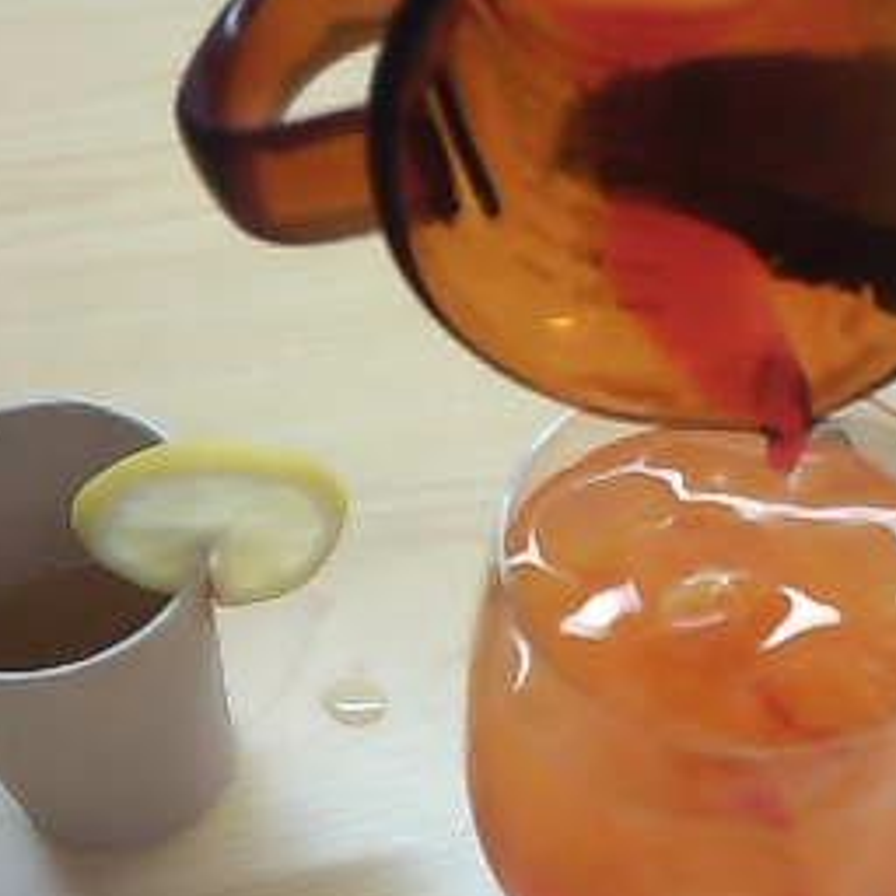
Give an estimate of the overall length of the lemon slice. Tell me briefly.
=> I'd put the lemon slice at 54 millimetres.
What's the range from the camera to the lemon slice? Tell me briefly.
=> The depth is 323 millimetres.
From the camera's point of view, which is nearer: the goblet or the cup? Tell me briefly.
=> The cup is in front.
